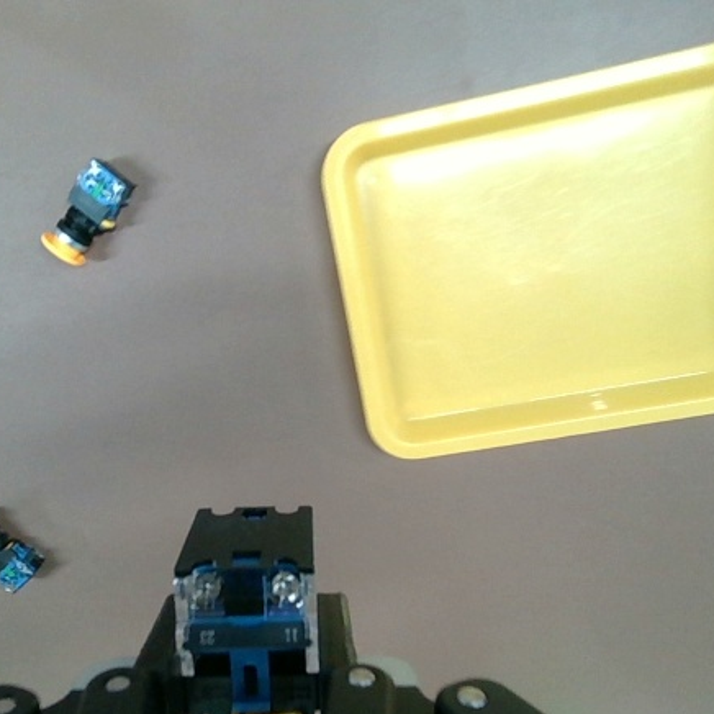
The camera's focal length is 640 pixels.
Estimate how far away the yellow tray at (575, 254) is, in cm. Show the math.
Actual span ~ 26.3 cm
Edge pixels: (559, 81), (622, 426)
Span in the image = sqrt((622 - 559)**2 + (426 - 81)**2) = 351 px
Depth = focal length * actual span / span in the image = 640 * 26.3 / 351 = 48.0 cm
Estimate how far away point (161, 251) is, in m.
0.524
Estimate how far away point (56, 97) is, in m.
0.495
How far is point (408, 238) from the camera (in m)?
0.500
